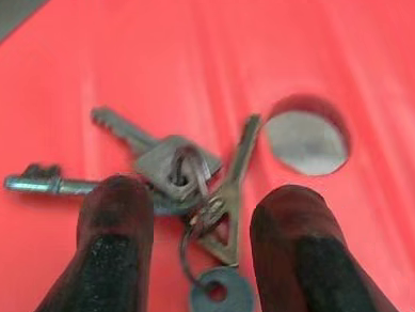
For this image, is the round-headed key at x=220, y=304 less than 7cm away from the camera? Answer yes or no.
No
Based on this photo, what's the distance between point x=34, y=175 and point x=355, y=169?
10.6cm
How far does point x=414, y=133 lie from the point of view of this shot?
15.2cm
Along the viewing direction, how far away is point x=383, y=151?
14.8cm
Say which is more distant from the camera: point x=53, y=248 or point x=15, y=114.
Point x=15, y=114
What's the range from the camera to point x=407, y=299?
12.4cm
